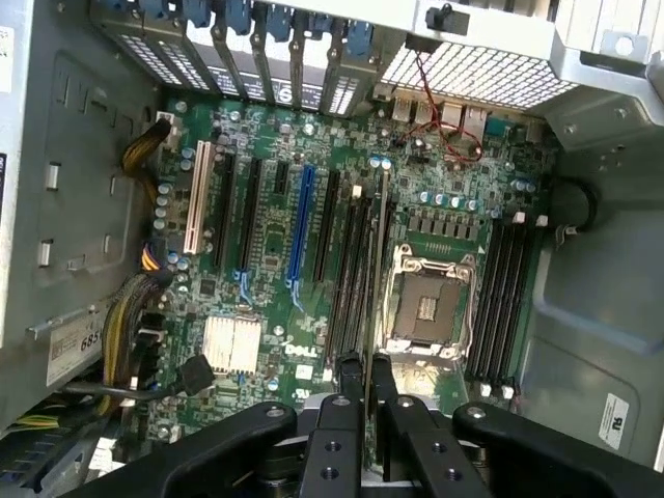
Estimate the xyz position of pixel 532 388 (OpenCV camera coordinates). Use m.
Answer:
(0.167, 0.112, 0.336)

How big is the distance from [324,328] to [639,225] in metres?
0.233

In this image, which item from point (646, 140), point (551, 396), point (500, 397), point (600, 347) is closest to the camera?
point (646, 140)

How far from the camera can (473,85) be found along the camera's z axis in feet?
0.882

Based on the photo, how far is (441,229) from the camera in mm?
336

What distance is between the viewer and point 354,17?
0.175 meters

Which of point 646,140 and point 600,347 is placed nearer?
point 646,140

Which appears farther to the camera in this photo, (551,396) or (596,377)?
(551,396)

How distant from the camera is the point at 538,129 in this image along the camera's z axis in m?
0.318

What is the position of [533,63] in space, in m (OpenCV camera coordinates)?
(0.111, -0.104, 0.222)

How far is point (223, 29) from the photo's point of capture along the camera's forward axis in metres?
0.203

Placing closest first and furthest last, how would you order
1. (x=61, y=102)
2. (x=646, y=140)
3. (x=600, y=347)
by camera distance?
(x=61, y=102) < (x=646, y=140) < (x=600, y=347)

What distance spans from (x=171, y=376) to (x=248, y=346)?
0.071 meters

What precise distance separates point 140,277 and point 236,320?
9.5 cm

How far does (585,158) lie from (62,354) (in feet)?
1.254

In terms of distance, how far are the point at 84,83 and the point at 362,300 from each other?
0.238 m

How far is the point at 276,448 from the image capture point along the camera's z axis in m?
0.097

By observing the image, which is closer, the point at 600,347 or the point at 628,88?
the point at 628,88

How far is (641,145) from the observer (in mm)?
243

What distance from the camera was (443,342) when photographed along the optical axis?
34.8 cm

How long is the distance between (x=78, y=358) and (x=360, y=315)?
0.665 ft

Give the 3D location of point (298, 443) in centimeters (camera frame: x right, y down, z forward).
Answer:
(-0.8, 4.6, 9.8)

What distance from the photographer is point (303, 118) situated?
325 millimetres
